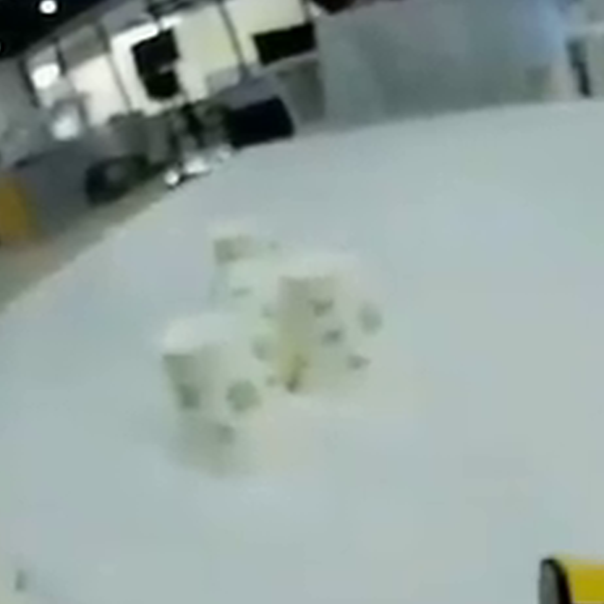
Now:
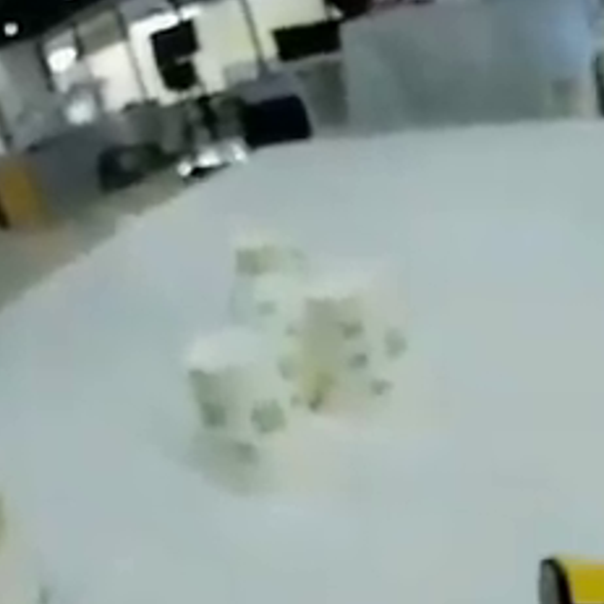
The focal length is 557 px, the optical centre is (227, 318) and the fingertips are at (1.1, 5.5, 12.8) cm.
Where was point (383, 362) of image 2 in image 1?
[358, 337]
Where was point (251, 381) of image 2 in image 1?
[225, 360]
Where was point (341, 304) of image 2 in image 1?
[315, 283]
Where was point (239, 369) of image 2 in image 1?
[212, 349]
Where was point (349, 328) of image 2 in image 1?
[321, 304]
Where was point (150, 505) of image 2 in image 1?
[132, 493]
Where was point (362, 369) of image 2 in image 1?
[337, 345]
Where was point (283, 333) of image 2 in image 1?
[258, 315]
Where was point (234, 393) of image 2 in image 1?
[208, 374]
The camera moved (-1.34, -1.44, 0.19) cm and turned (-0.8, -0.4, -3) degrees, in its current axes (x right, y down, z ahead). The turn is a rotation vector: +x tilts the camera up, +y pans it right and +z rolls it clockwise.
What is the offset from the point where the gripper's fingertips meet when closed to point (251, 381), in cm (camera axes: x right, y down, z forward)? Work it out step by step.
Same point in image 1: (225, 360)
Lens distortion: small
Without the rotation = (225, 360) rotated by (0.8, 0.4, 3) degrees = (227, 352)
Shift in y = 352 - 381 = -29 px
Pixels from centre = 352 - 318 = 34 px
Depth = (focal length * move down - pixels from centre * move ahead) / shift = (557 * (-1.44) - 34 * 0.19) / (-29) = (-802.08 - 6.46) / (-29) = -808.54 / (-29) = 27.9 cm
Right of the camera = (x - centre x) * depth / focal length = (251 - 227) * 27.9 / 557 = 1.2 cm
Down from the camera = (y - centre y) * depth / focal length = (381 - 318) * 27.9 / 557 = 3.2 cm
From the fingertips = (right, down, depth) - fingertips = (1.2, 3.2, 27.9) - (1.1, 5.5, 12.8) = (0.1, -2.3, 15.1) cm
Would the fingertips close on that exact spot? no
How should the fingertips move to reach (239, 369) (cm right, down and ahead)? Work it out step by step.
Same point in image 1: (212, 349)
Lens distortion: small
Without the rotation = (212, 349) rotated by (0.8, 0.4, 3) degrees = (215, 340)
Shift in y = 340 - 369 = -29 px
Pixels from centre = 340 - 318 = 22 px
Depth = (focal length * move down - pixels from centre * move ahead) / shift = (557 * (-1.44) - 22 * 0.19) / (-29) = (-802.08 - 4.18) / (-29) = -806.26 / (-29) = 27.8 cm
Right of the camera = (x - centre x) * depth / focal length = (239 - 227) * 27.8 / 557 = 0.6 cm
Down from the camera = (y - centre y) * depth / focal length = (369 - 318) * 27.8 / 557 = 2.5 cm
From the fingertips = (right, down, depth) - fingertips = (0.6, 2.5, 27.8) - (1.1, 5.5, 12.8) = (-0.5, -3.0, 15.0) cm
Would the fingertips close on that exact spot? no
